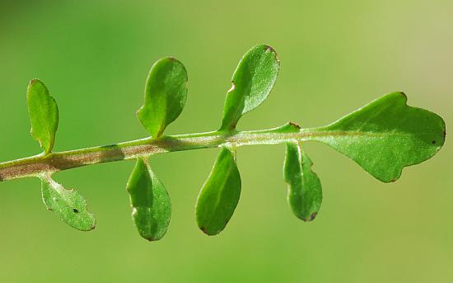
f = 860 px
The Euclidean distance from the small leaflet at pixel (218, 195) to the green leaflet at pixel (386, 135) measures 16 mm.
The estimated distance from the spot at (39, 132) to the spot at (418, 133) is 34 mm.
The actual distance between the spot at (160, 198) and the spot at (217, 141) is close to 7 mm.
